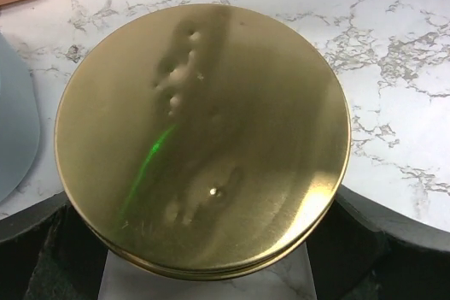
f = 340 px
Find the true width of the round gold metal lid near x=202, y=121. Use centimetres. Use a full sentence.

Width-wise, the round gold metal lid near x=202, y=121 comes in at 7.8 cm.

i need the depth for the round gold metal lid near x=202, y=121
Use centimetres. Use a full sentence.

The round gold metal lid near x=202, y=121 lies at roughly 9.1 cm from the camera.

